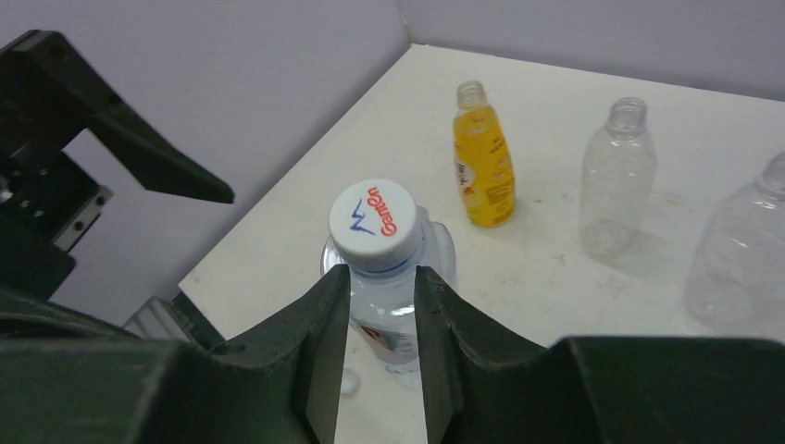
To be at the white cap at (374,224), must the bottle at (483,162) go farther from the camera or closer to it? closer
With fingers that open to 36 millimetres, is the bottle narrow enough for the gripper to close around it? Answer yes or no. No.
